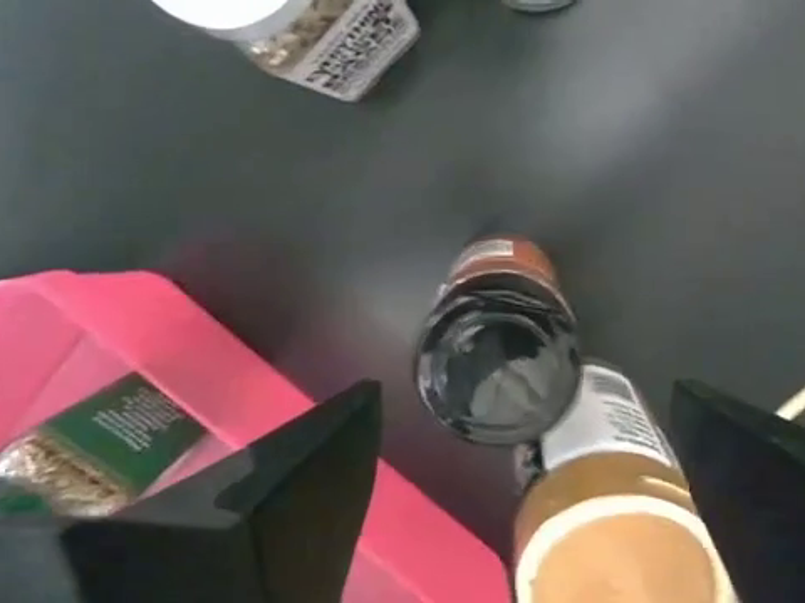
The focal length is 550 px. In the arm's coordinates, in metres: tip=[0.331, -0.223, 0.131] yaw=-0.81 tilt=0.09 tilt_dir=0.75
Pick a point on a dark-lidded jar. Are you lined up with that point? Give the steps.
Dark-lidded jar: at (498, 362)
Spot straight below the gripper: (519, 353)
Offset right in the picture ≈ -0.006 m
Offset up in the picture ≈ -0.003 m
Picture right, in the arm's axes = (cos(yaw), sin(yaw)) = (cos(-0.81), sin(-0.81)) = (0.689, -0.724)
Picture up, in the arm's axes = (-sin(yaw), cos(yaw)) = (0.724, 0.689)
Move = offset right · picture right + offset up · picture up = -0.006 · (0.689, -0.724) + (-0.003) · (0.724, 0.689) = (-0.006, 0.002) m
Target = tip + move = (0.331, -0.223) + (-0.006, 0.002) = (0.325, -0.221) m
Length of the move = √((-0.006)² + 0.002²) = 0.006 m
Lined up (within 0.02 m)? 0.006 < 0.02, so yes
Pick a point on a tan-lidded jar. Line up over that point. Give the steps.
Tan-lidded jar: at (618, 536)
Spot straight below the gripper: (519, 353)
Offset right in the picture ≈ 0.026 m
Offset up in the picture ≈ -0.048 m
Picture right, in the arm's axes = (cos(yaw), sin(yaw)) = (cos(-0.81), sin(-0.81)) = (0.689, -0.724)
Picture up, in the arm's axes = (-sin(yaw), cos(yaw)) = (0.724, 0.689)
Move = offset right · picture right + offset up · picture up = 0.026 · (0.689, -0.724) + (-0.048) · (0.724, 0.689) = (-0.017, -0.052) m
Target = tip + move = (0.331, -0.223) + (-0.017, -0.052) = (0.314, -0.275) m
Length of the move = √((-0.017)² + (-0.052)²) = 0.055 m
Lined up already (within 0.02 m)? 0.055 ≥ 0.02, so no
